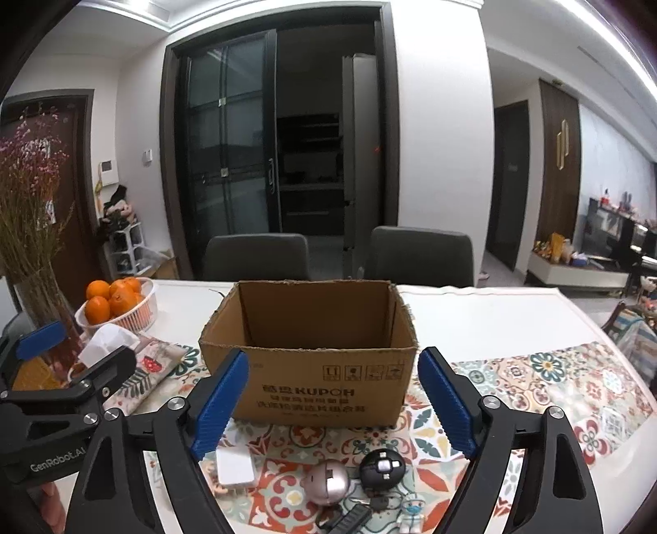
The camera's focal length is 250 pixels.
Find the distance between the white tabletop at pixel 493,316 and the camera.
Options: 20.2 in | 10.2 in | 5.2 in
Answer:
20.2 in
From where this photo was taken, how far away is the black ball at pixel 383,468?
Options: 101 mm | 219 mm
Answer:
219 mm
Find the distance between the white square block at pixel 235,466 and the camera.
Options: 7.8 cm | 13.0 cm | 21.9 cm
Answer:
21.9 cm
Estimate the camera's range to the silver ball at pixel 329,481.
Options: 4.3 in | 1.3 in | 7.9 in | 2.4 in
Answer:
7.9 in
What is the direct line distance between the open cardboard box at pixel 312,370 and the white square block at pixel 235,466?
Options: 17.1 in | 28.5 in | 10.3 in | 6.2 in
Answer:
6.2 in
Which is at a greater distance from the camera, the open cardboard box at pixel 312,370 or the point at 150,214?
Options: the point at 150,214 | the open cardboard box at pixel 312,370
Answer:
the point at 150,214
